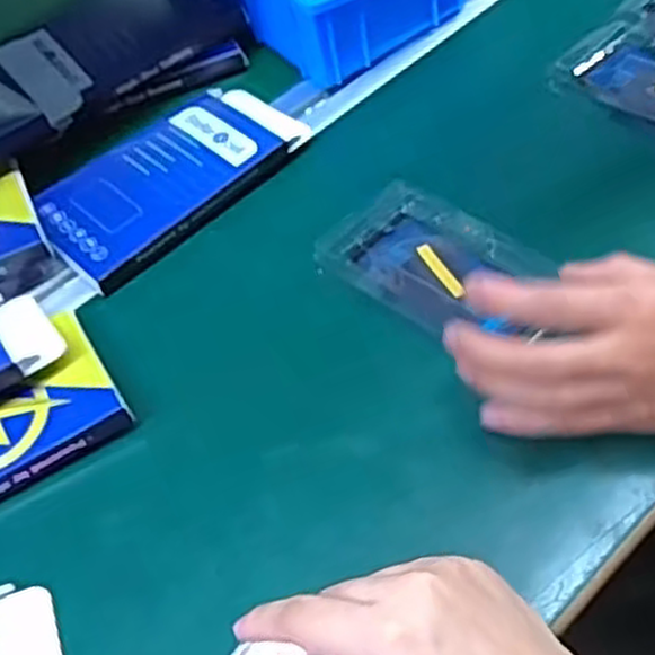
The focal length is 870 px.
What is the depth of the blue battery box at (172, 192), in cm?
49.2
